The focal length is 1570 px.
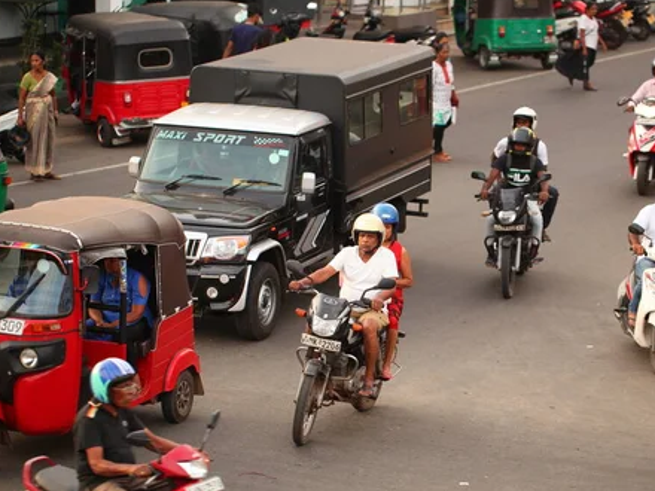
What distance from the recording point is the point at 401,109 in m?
17.5

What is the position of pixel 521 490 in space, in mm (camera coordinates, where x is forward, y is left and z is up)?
(10826, -1345, -1696)

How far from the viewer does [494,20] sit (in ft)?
103

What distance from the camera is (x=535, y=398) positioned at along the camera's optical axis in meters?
13.1

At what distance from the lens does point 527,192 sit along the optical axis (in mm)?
16600

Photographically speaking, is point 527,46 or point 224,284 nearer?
point 224,284

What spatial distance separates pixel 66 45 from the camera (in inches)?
980

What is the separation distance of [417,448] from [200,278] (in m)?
3.23

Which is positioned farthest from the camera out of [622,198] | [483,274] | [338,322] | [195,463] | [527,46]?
[527,46]

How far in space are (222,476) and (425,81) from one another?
27.5 ft

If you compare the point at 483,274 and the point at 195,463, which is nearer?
the point at 195,463

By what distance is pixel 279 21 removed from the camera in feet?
111

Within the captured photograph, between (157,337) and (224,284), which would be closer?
(157,337)

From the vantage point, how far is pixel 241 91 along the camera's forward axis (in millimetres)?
16257

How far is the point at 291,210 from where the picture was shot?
14961 millimetres

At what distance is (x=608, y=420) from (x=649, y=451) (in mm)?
806

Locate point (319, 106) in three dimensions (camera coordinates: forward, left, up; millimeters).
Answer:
(15971, 83, 1415)

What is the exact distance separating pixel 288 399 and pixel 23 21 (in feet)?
65.5

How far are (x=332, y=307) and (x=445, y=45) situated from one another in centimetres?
1296

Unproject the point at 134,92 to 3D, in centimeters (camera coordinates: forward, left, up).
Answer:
(2364, 289, 229)

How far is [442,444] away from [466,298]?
4.60m

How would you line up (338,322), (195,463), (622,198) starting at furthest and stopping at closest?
(622,198)
(338,322)
(195,463)

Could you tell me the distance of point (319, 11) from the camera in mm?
37277
